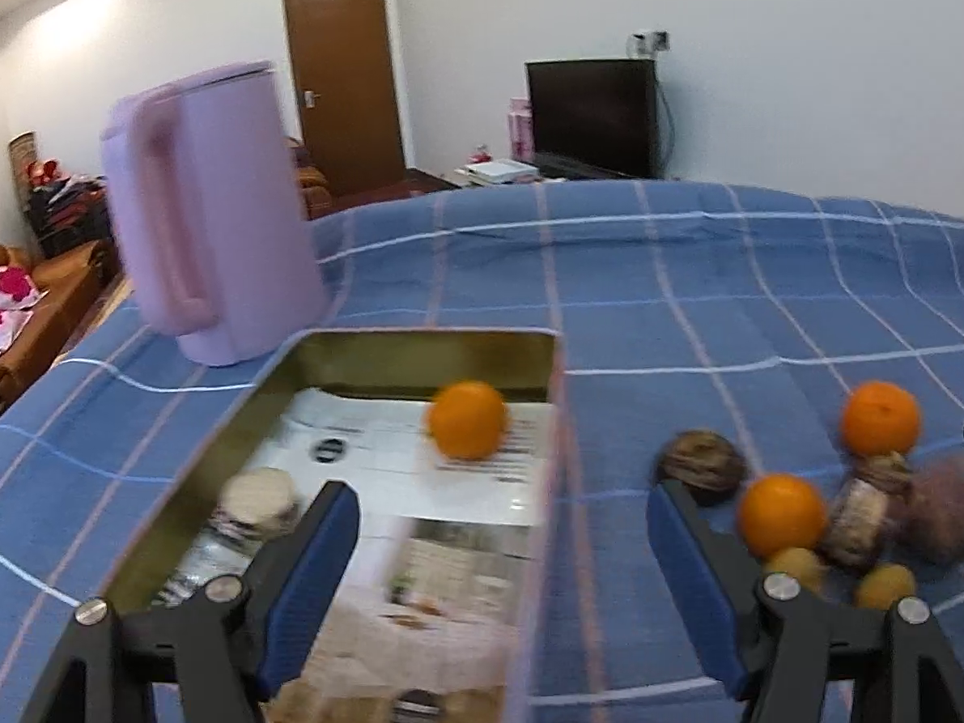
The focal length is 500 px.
Q1. What's the depth to the tin tray at (547, 495) (inches)? Use a full sentence.
A1. Looking through the camera, the tin tray at (547, 495) is about 6.0 inches away.

Q2. How distant is the orange at (469, 419) from the tin tray at (547, 495) (inches)? Use a full sentence.
A2. The segment joining the tin tray at (547, 495) and the orange at (469, 419) has a length of 3.0 inches.

Q3. nearer the camera? the orange at (469, 419) or the round cut-topped fruit at (261, 503)
Use a full sentence.
A3. Of the two, the orange at (469, 419) and the round cut-topped fruit at (261, 503), the one nearest the camera is the round cut-topped fruit.

